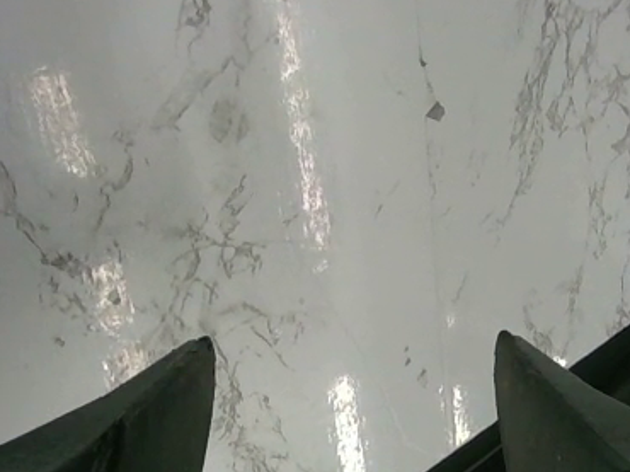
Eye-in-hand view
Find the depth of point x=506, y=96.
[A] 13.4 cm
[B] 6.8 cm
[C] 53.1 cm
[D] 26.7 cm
D

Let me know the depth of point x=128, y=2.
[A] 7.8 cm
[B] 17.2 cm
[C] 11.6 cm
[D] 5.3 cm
B

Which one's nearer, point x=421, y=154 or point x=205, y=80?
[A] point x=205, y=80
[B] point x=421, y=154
A

